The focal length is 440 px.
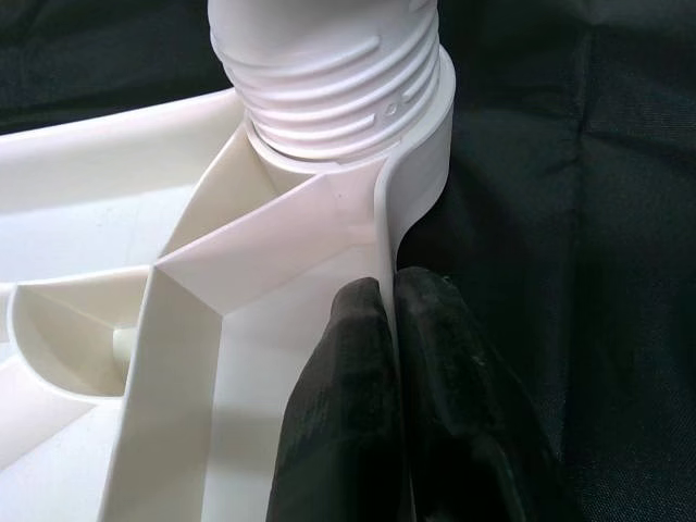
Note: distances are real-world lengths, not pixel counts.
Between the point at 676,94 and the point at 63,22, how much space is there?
0.306 meters

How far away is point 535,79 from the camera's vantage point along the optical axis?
165 millimetres

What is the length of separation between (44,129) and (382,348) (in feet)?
0.699

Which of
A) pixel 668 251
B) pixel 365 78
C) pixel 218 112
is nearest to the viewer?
pixel 365 78

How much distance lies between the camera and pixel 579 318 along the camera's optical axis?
0.124m

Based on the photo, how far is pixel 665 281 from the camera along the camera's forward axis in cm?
12.4

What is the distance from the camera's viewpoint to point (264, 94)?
104mm

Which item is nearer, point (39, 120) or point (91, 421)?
point (91, 421)

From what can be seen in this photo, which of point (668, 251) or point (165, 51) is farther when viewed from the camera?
point (165, 51)

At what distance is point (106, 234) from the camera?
19.8 cm

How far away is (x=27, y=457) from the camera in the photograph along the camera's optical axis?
0.149 m

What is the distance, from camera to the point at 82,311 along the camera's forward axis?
152 mm

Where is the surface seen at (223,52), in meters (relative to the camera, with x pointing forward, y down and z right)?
(0.102, -0.049, -0.030)

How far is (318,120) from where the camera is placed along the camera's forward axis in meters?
0.107

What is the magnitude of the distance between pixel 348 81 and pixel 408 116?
0.028m

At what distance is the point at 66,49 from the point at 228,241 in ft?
0.631

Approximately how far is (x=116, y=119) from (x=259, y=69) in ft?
0.389

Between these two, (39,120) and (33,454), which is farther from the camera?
(39,120)

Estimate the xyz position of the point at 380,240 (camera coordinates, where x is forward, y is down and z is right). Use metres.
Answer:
(0.104, -0.005, 0.006)

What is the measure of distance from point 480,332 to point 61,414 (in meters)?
0.148

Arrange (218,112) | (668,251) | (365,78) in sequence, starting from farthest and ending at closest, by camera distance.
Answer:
(218,112), (668,251), (365,78)

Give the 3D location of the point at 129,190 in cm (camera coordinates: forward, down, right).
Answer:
(20.7, -3.4, -10.5)

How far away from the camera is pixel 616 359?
0.117 metres
